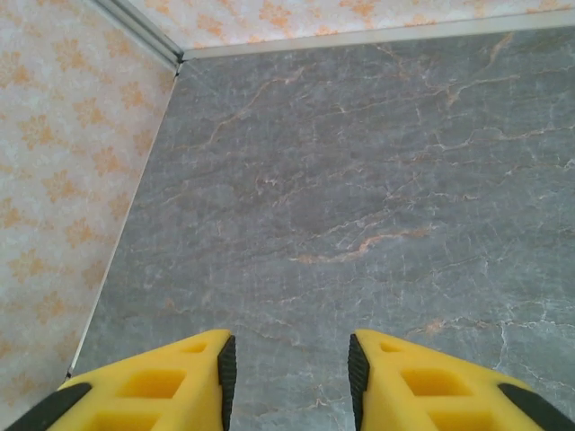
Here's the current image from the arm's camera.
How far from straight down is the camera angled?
33°.
